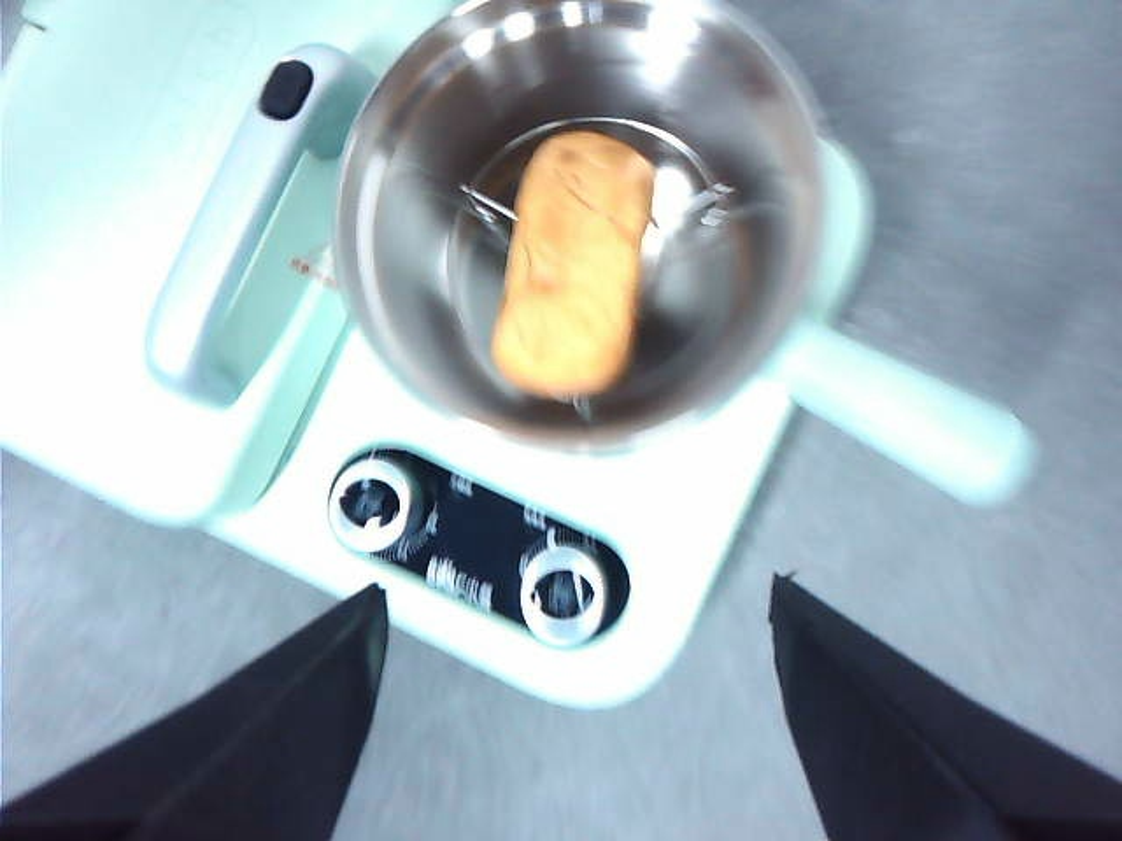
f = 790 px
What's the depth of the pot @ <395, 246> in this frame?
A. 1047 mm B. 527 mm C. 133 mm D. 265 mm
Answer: D
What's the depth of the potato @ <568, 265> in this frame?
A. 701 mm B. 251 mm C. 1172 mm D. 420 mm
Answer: B
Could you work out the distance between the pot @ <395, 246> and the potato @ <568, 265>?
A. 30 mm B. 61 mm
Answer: B
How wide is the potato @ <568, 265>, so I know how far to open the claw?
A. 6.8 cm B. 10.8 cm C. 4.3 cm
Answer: C
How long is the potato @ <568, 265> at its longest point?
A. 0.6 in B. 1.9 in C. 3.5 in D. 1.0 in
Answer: C
